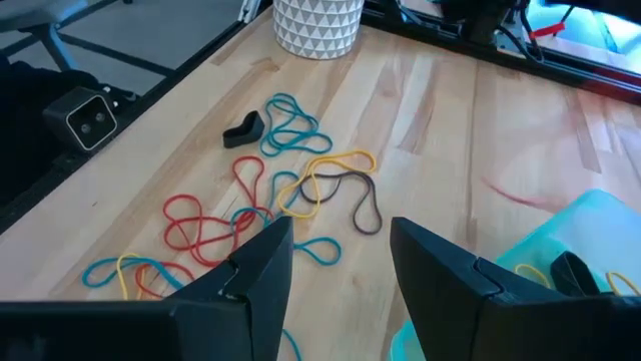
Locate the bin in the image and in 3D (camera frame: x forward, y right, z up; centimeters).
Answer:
(591, 236), at (33.4, 28.2, -6.0)

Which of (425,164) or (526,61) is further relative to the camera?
(526,61)

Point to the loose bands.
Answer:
(299, 186)

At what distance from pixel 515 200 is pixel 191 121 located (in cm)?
37.3

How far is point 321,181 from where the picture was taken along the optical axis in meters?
0.340

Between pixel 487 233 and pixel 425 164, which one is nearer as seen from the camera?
pixel 487 233

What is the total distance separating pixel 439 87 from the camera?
1.574 feet

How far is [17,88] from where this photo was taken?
536 mm

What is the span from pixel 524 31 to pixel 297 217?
1.674 ft

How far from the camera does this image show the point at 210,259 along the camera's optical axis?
27.2 centimetres

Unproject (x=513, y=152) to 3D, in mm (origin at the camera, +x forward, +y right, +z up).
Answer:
(406, 243, 32)

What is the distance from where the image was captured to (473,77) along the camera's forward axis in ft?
1.667

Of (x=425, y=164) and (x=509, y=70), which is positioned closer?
(x=425, y=164)

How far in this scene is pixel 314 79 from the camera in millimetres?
452

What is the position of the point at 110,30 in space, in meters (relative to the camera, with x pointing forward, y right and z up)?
(1.947, -1.256, 0.889)

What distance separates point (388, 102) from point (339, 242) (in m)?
0.226

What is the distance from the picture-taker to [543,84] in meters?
0.523

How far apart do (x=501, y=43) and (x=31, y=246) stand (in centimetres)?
66.9

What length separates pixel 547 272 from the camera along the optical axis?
0.988ft
